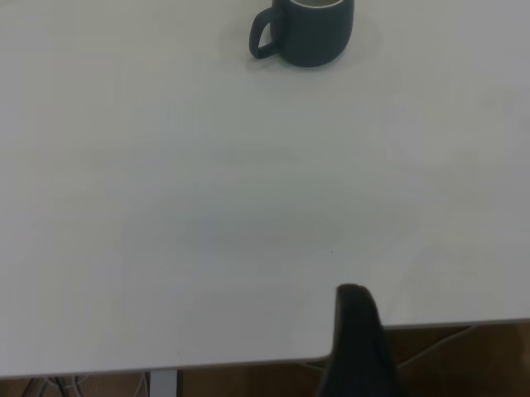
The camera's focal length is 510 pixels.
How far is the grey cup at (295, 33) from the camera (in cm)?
58.1
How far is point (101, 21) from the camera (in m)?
0.622
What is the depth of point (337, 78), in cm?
58.9
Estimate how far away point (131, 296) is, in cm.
48.4
